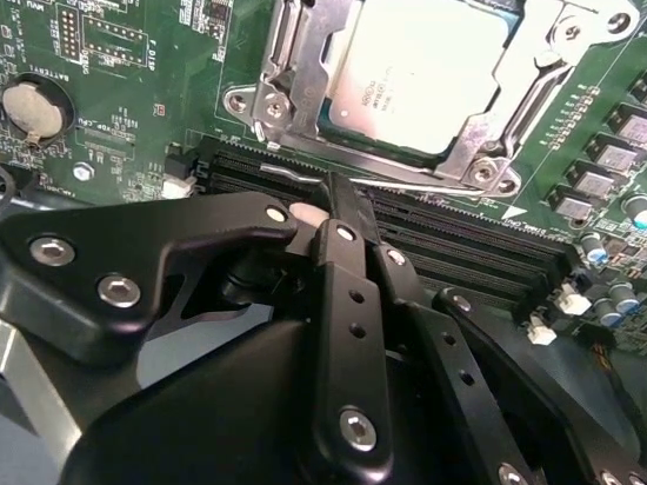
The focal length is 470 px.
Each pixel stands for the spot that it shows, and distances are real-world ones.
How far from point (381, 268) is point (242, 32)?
0.081 m

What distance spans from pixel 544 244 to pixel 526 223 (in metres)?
0.011

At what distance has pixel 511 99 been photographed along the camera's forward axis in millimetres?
136

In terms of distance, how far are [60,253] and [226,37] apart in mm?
92

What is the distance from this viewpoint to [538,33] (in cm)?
12.3

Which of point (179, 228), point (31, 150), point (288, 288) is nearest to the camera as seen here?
point (179, 228)

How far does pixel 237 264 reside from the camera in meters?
0.105

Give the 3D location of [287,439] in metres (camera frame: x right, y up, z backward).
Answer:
(-0.005, -0.028, -0.066)

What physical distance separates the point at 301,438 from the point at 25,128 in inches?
6.00

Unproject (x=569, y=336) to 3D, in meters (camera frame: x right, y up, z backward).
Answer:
(0.111, -0.042, -0.213)

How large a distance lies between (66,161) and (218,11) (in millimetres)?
87

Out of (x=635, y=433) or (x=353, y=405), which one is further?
(x=635, y=433)

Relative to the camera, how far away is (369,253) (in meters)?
0.123

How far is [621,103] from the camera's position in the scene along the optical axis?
140 millimetres

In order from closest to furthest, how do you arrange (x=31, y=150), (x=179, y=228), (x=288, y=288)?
(x=179, y=228), (x=288, y=288), (x=31, y=150)

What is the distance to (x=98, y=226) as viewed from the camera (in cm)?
7.9

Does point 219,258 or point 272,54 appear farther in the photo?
point 272,54

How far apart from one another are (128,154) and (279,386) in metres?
0.127

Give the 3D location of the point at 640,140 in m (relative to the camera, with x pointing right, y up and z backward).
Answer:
(0.095, 0.031, -0.140)

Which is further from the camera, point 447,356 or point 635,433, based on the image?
point 635,433

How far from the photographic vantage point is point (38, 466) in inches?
4.75

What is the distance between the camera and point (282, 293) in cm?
11.0

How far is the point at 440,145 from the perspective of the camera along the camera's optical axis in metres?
0.146
